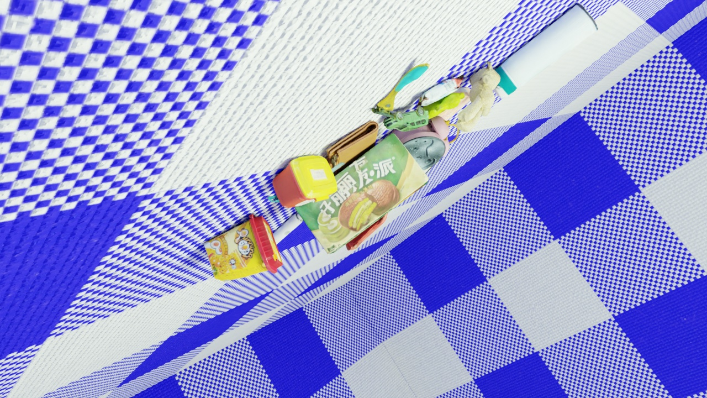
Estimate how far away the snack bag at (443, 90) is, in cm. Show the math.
Edge pixels: (418, 102), (462, 79)
Actual size parallel to the image plane ≈ 9.3 cm
Size in the image = √((462 - 418)² + (102 - 79)²) = 50 px
Focal length ≈ 510 px
Distance from the camera = focal length · actual size / size in the image = 510 · 9.3 / 50 = 94.9 cm
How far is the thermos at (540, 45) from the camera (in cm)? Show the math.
Edge pixels: (496, 90), (592, 19)
Actual size parallel to the image plane ≈ 24.6 cm
Size in the image = √((592 - 496)² + (90 - 19)²) = 119 px
Distance from the camera = focal length · actual size / size in the image = 510 · 24.6 / 119 = 105.4 cm
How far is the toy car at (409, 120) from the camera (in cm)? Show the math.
Edge pixels: (384, 125), (428, 115)
Actual size parallel to the image plane ≈ 8.4 cm
Size in the image = √((428 - 384)² + (125 - 115)²) = 45 px
Distance from the camera = focal length · actual size / size in the image = 510 · 8.4 / 45 = 95.2 cm
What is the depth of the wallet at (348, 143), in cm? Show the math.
Edge pixels: (326, 159), (378, 125)
Actual size parallel to the image plane ≈ 11.7 cm
Size in the image = √((378 - 326)² + (159 - 125)²) = 62 px
Distance from the camera = focal length · actual size / size in the image = 510 · 11.7 / 62 = 96.2 cm
